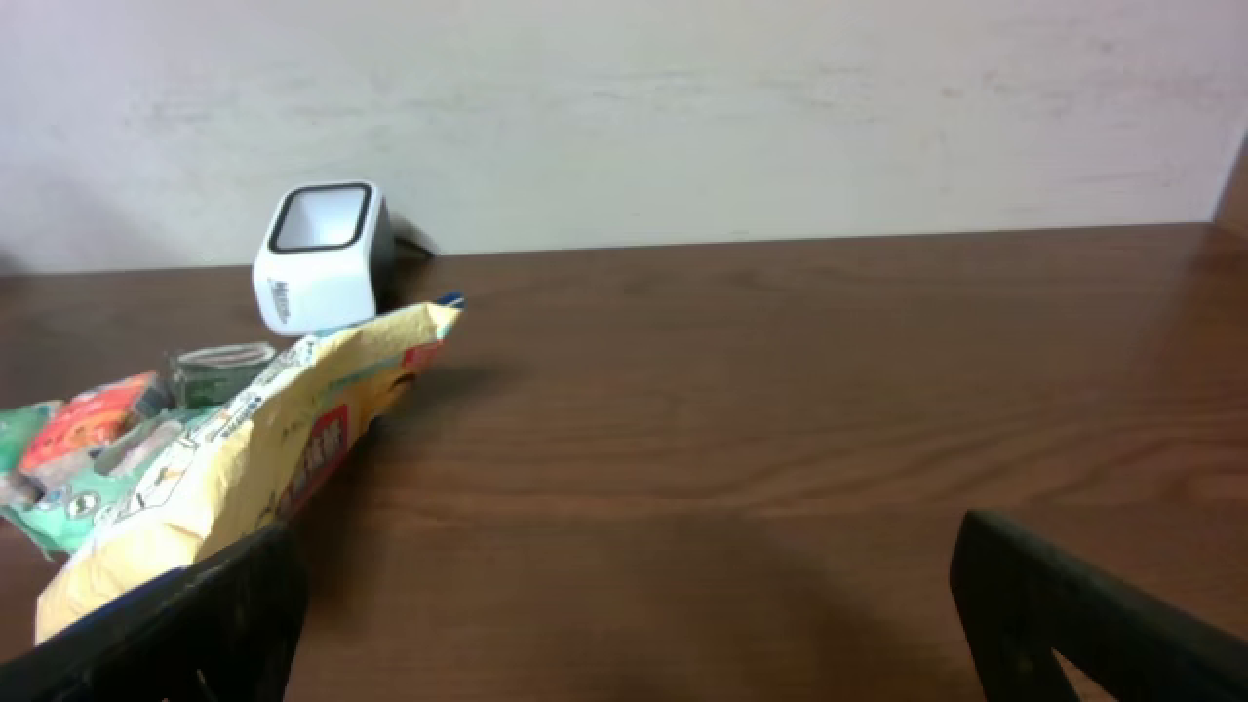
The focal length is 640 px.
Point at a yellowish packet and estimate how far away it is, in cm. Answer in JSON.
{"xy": [244, 465], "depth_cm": 24.4}
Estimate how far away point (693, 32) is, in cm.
52.2
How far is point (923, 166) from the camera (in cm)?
58.0
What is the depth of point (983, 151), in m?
0.573
